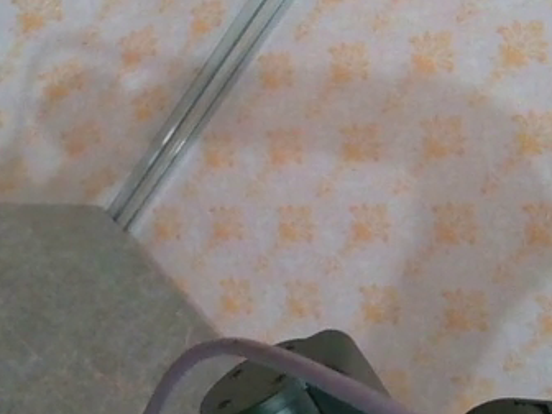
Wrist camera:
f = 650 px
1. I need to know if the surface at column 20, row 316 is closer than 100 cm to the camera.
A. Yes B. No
A. Yes
